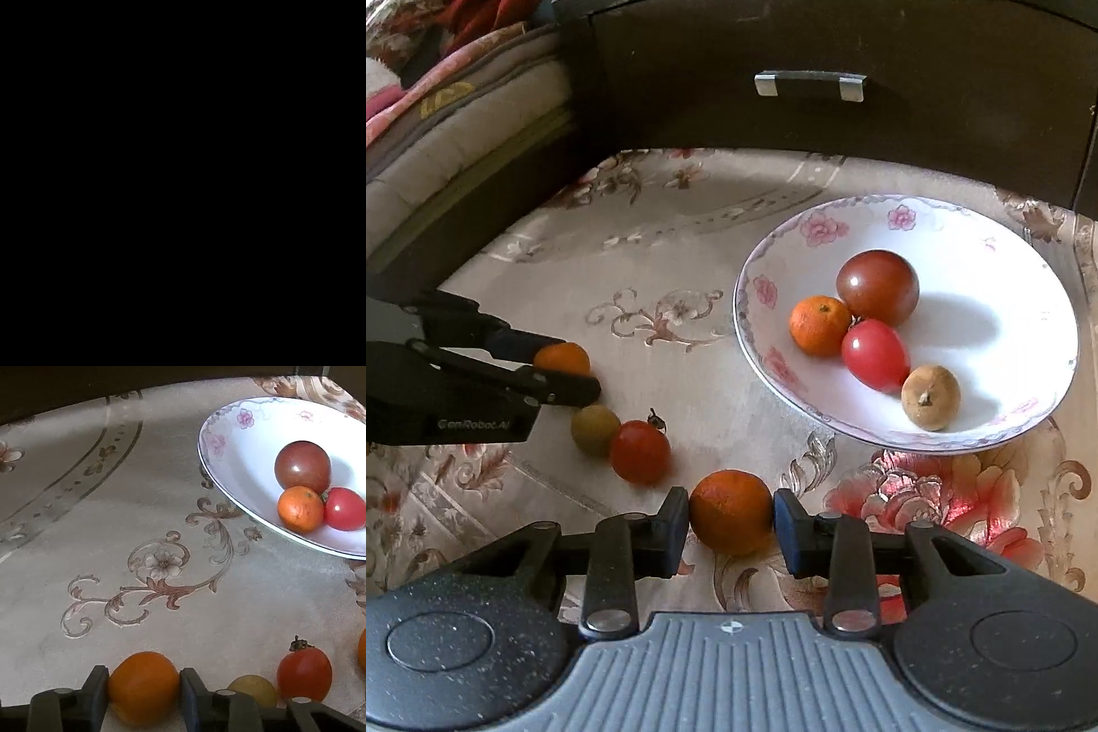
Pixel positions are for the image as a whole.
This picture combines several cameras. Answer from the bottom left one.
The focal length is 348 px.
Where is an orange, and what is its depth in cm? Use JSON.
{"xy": [143, 687], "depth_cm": 14.2}
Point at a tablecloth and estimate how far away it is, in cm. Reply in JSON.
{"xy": [30, 569], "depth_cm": 20.9}
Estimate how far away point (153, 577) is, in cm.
20.4
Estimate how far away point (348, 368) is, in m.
0.660
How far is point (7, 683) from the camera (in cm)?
16.8
